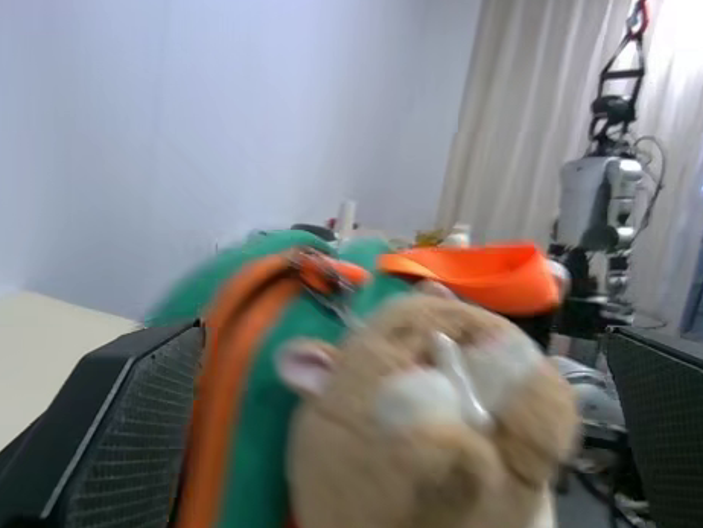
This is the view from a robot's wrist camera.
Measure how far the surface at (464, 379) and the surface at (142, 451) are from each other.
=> roughly 0.091 m
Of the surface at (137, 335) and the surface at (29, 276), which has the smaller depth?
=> the surface at (137, 335)
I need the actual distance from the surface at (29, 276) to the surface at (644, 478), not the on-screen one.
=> roughly 0.931 m
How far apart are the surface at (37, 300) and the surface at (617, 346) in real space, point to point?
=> roughly 0.847 m
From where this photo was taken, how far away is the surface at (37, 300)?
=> roughly 0.809 m
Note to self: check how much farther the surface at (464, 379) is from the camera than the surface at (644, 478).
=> roughly 0.057 m
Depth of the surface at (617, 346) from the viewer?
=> roughly 0.105 m
